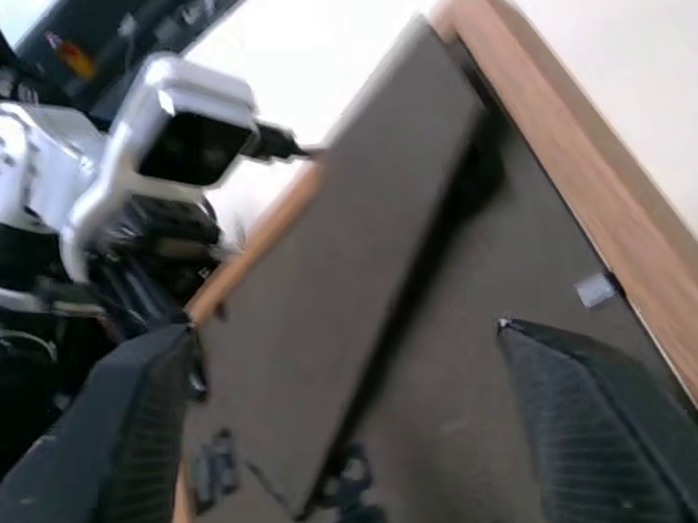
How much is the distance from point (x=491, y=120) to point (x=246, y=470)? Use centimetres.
Around 12.0 cm, point to point.
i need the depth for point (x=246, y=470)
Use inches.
7.0 in.
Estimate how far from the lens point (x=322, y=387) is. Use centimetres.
That's 16.1 cm.
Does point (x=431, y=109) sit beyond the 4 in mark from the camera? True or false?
True
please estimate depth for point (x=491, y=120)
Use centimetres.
It's roughly 14.5 cm from the lens.
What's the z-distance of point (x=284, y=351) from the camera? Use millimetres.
Approximately 178 mm.
